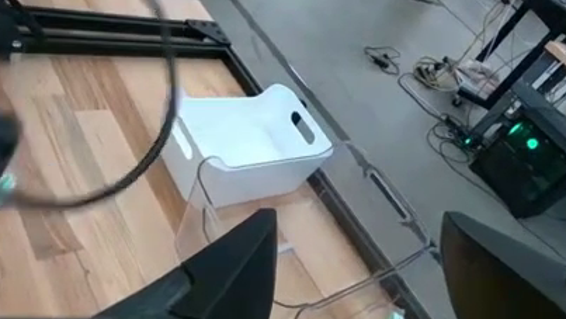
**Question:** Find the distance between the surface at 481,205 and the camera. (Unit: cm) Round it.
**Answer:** Approximately 261 centimeters.

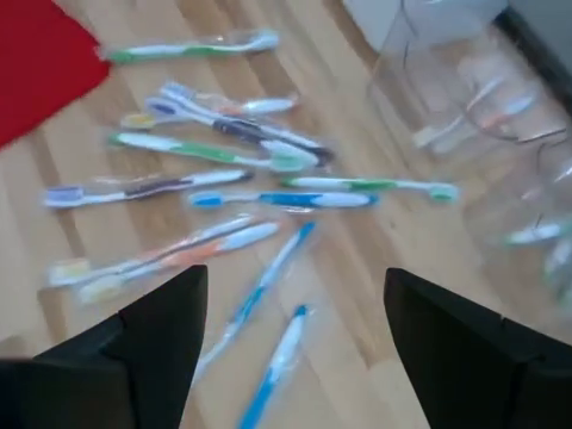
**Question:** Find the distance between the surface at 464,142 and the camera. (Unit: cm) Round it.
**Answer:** Approximately 45 centimeters.

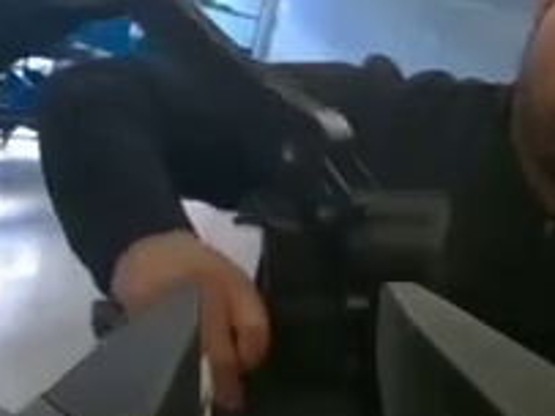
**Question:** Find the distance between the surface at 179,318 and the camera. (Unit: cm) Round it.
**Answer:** Approximately 9 centimeters.

